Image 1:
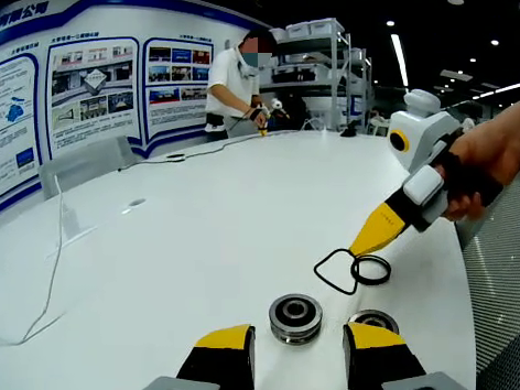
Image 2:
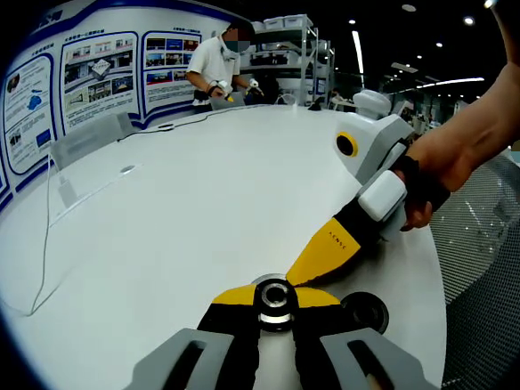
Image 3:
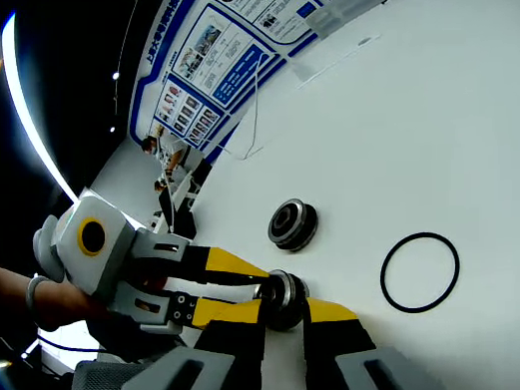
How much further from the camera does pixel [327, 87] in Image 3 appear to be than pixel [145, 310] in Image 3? approx. 210mm
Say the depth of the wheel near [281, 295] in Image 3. approx. 124mm
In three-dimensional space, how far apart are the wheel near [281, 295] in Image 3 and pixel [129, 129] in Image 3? approx. 4884mm
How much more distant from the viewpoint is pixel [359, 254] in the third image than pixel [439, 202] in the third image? approx. 30mm
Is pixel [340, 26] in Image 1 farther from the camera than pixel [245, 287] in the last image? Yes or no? yes
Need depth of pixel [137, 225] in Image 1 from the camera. approx. 373mm
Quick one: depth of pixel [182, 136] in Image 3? approx. 3470mm
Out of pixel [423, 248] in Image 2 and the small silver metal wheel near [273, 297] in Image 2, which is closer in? the small silver metal wheel near [273, 297] in Image 2
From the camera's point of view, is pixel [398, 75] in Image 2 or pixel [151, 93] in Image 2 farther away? pixel [398, 75] in Image 2
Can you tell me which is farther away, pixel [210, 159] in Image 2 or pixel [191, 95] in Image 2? pixel [191, 95] in Image 2
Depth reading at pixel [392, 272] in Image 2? approx. 138mm
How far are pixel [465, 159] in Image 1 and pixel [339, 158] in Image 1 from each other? approx. 624mm
